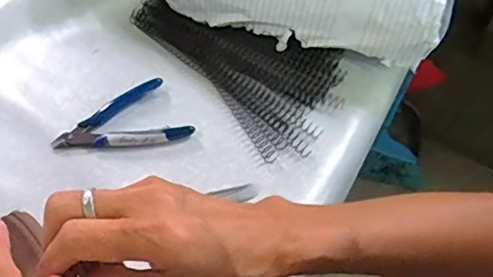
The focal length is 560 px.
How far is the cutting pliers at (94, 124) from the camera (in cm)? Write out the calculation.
Edge pixels: (50, 144), (162, 82)
True size parallel to the image plane ≈ 11.9 cm
Apparent size = √((162 - 50)² + (144 - 82)²) = 128 px
Depth = focal length × true size / apparent size = 560 × 11.9 / 128 = 52.1 cm
